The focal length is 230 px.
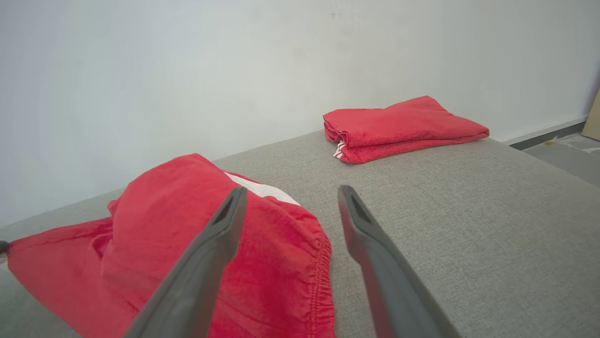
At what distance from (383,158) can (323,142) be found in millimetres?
122

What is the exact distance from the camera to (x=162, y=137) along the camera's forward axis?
57.4 cm

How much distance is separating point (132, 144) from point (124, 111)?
0.081 metres

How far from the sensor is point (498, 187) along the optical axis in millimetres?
233

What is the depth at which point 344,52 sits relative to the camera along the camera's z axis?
0.550m

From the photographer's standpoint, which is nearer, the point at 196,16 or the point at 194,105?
the point at 196,16

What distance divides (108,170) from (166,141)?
18.0 cm

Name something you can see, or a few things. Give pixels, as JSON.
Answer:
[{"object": "garment", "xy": [187, 235]}]

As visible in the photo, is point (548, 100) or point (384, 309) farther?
point (548, 100)

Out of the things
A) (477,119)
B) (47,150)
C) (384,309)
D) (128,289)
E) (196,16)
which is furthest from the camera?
(477,119)

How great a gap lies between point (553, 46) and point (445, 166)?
0.757 m

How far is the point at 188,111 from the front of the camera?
556mm

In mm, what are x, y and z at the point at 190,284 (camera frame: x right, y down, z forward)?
(-31, 27, 63)

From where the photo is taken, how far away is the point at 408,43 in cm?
56.4

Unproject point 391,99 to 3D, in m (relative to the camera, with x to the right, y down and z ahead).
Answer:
(0.245, -0.233, 0.622)

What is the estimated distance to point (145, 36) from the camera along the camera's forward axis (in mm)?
471

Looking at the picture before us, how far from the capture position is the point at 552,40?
60.7 cm

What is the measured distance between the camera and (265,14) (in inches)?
19.29
